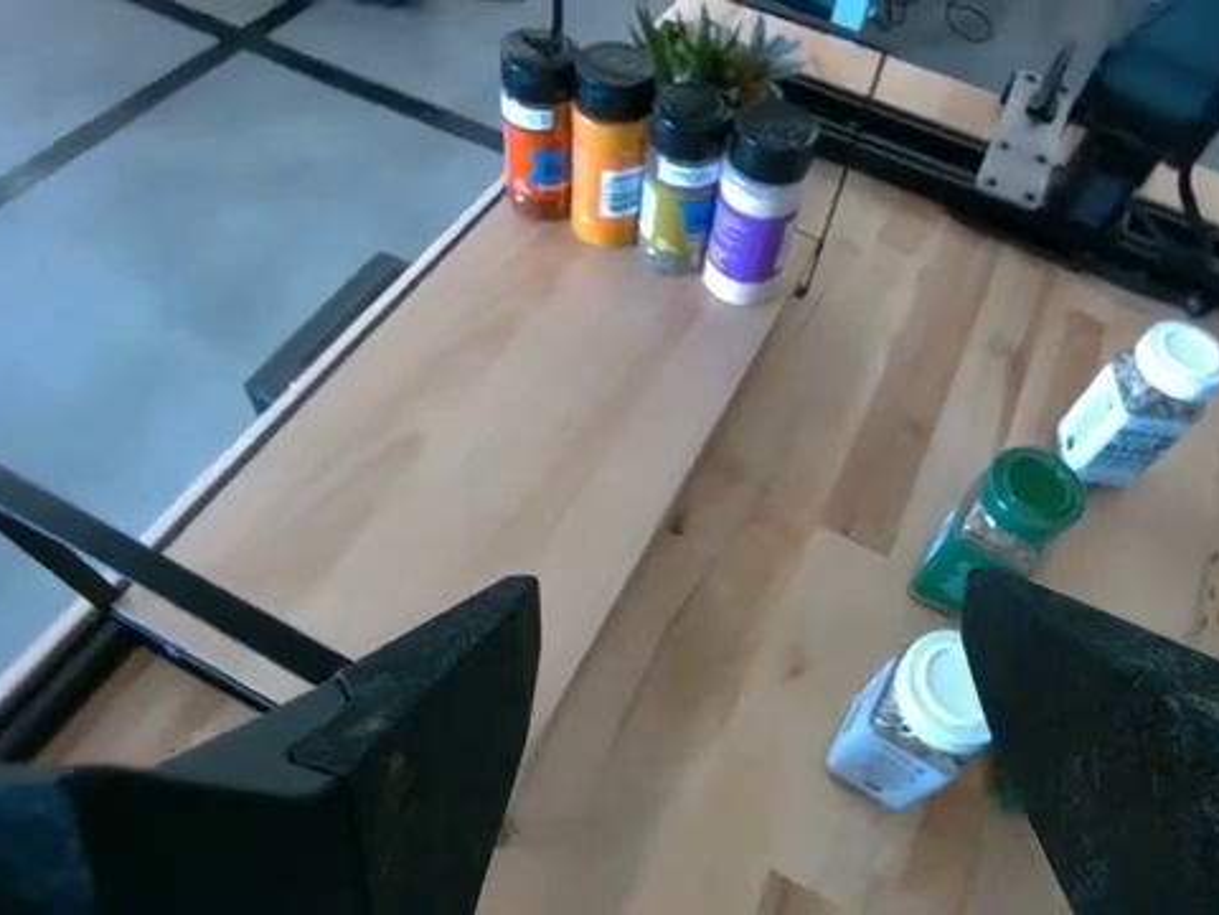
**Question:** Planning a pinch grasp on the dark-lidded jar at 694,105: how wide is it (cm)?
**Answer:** Approx. 4.1 cm

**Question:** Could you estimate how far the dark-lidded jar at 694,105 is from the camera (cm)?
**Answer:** Approx. 43.5 cm

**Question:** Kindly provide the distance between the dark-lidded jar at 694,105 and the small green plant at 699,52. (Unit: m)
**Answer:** Approx. 0.147 m

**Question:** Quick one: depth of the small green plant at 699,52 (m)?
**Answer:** Approx. 0.553 m

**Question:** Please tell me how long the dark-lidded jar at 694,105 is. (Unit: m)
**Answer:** Approx. 0.107 m

